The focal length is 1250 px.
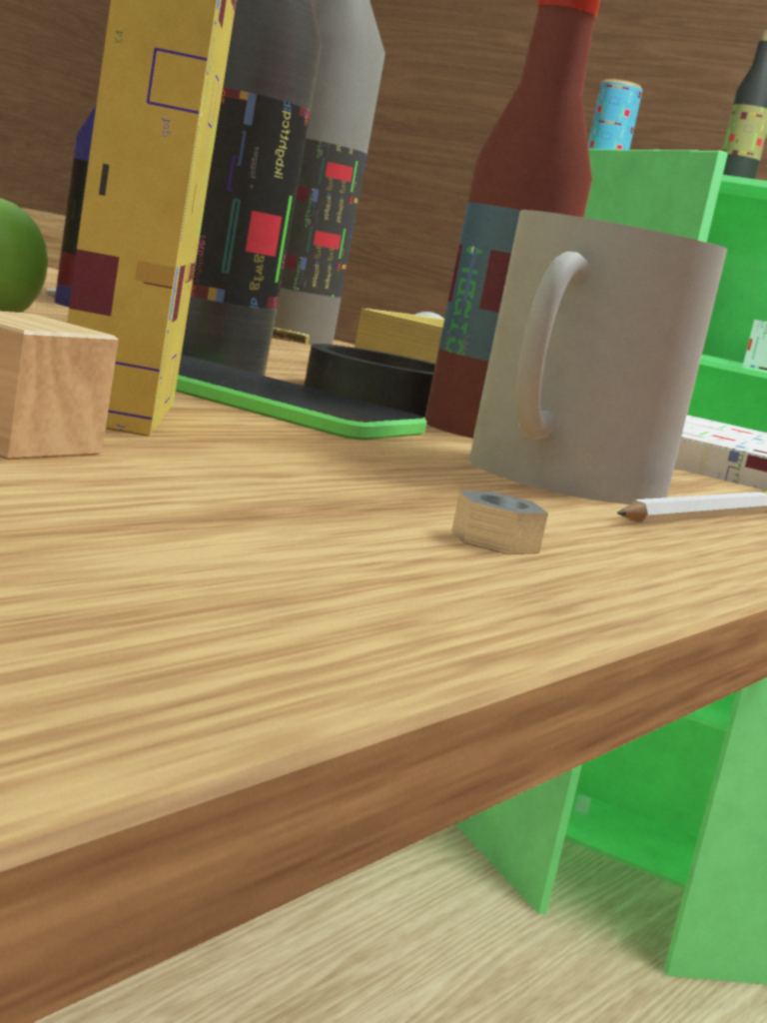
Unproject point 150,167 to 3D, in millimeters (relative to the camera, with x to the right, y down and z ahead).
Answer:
(-83, -123, 446)

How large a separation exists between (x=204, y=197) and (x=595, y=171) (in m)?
1.436

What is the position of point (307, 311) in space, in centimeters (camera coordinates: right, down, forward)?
(-6.0, -15.9, 98.6)

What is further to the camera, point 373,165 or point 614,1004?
point 373,165

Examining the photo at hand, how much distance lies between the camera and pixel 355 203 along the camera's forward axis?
99.4 centimetres

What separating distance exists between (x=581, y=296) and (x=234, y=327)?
0.793 ft

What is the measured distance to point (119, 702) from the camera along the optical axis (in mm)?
215

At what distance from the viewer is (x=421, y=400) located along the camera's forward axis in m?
0.676

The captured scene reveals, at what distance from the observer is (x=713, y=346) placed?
82.66 inches

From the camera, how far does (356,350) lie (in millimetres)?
744

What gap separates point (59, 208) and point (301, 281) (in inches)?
145.34

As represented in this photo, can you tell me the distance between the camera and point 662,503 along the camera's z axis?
0.491 meters

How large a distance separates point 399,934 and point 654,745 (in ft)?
2.298

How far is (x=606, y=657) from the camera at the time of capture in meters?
0.301

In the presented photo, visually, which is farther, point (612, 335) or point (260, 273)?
point (260, 273)

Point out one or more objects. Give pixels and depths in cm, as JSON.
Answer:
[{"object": "nut", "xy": [499, 522], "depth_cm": 38.6}]

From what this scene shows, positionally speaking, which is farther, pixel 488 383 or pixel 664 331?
pixel 488 383

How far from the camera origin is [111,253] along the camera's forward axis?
0.451 meters
